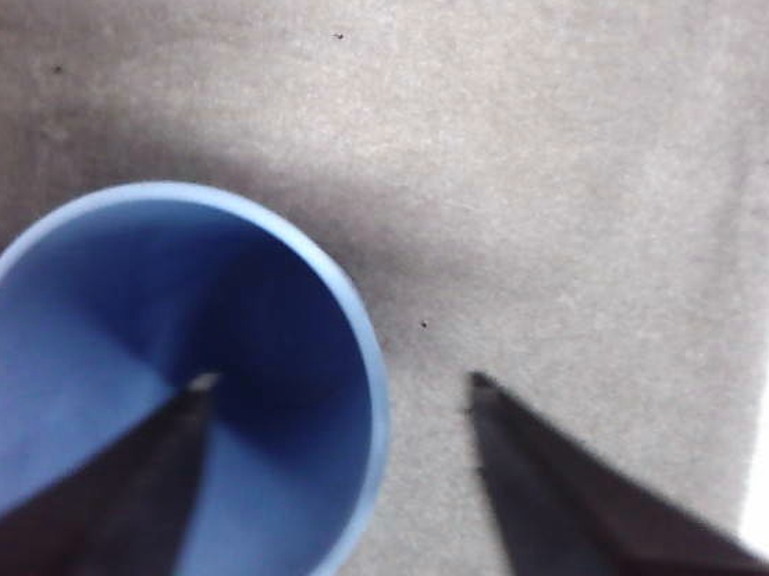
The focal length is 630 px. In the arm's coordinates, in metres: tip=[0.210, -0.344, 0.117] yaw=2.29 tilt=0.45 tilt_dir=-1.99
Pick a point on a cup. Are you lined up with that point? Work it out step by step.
Cup: at (145, 287)
Where the gripper would land: (399, 342)
Gap right in the image ≈ -0.066 m
Gap up in the image ≈ 0.020 m
Image right, in the arm's axes = (cos(yaw), sin(yaw)) = (cos(2.29), sin(2.29)) = (-0.659, 0.752)
Image up, in the arm's axes = (-sin(yaw), cos(yaw)) = (-0.752, -0.659)
Move = gap right × image right + gap up × image up = -0.066 × (-0.659, 0.752) + 0.020 × (-0.752, -0.659) = (0.028, -0.063) m
Target = tip + move = (0.210, -0.344) + (0.028, -0.063) = (0.238, -0.407) m
Length of the move = √(0.028² + (-0.063)²) = 0.069 m
Lined up (within 0.02 m)? 0.069 ≥ 0.02, so no
